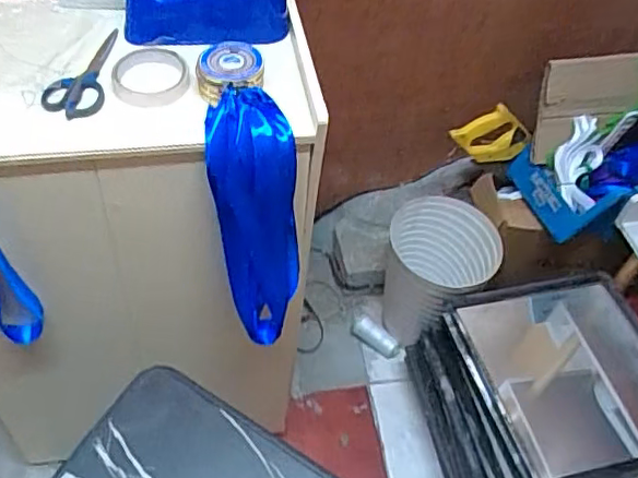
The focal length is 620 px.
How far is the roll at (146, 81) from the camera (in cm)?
74.3
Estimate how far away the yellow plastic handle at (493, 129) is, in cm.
125.6
